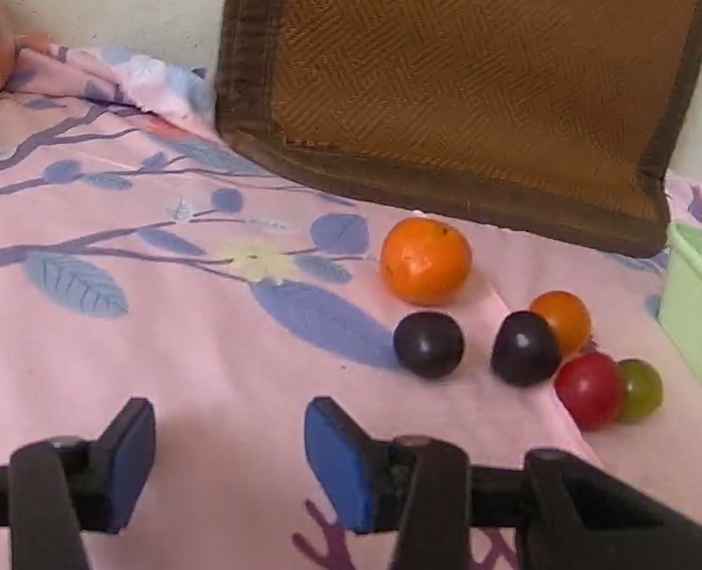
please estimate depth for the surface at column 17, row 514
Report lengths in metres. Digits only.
0.070
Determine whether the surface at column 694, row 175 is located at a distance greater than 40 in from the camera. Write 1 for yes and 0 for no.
0
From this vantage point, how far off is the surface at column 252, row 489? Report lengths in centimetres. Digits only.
16.0
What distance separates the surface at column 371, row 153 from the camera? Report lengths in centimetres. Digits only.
37.5
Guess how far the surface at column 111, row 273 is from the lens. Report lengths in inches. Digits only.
8.3
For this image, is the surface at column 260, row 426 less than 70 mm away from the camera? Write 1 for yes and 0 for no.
0
